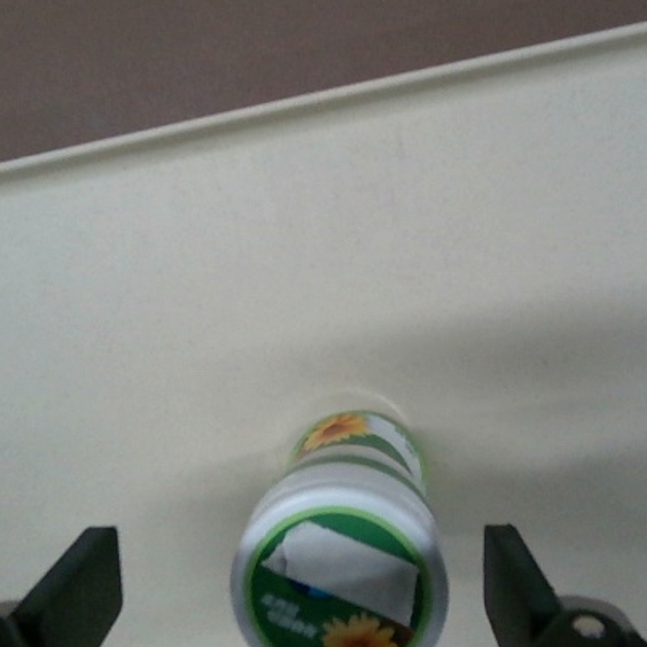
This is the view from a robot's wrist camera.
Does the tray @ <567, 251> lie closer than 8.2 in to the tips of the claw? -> Yes
